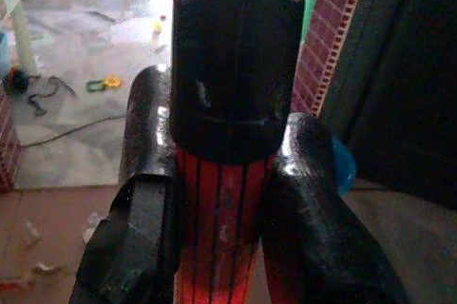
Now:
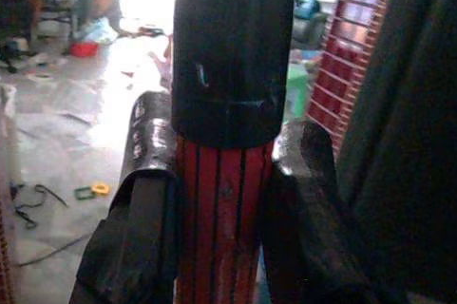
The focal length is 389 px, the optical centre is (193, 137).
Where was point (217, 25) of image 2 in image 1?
moved
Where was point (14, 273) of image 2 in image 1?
[9, 149]
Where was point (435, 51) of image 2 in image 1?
out of view
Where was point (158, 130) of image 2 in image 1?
moved
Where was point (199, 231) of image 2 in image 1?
on the gripper
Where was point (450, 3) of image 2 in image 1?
out of view
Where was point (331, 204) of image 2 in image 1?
on the gripper
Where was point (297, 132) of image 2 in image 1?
on the gripper
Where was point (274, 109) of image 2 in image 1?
on the gripper
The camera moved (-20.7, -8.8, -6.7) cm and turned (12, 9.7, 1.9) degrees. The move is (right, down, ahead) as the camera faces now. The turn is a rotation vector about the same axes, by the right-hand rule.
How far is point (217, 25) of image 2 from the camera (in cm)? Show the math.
In image 1: it moved, so can't triangulate
Depth by eye: about 6.6 cm
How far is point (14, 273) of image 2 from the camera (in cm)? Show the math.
In image 1: (9, 149)
Lens distortion: small
Corrected for the turn = (9, 149) rotated by (-12, -9.7, -1.9) degrees = (-86, 247)
Parallax in x = -86 - 14 = -100 px
Pixels from centre = -86 - 193 = -279 px
Depth = (focal length * move right - pixels from centre * move ahead) / parallax = (389 * (-20.7) - (-279) * (-6.7)) / (-100) = (-8052.3 - 1869.3) / (-100) = -9921.6 / (-100) = 99.2 cm
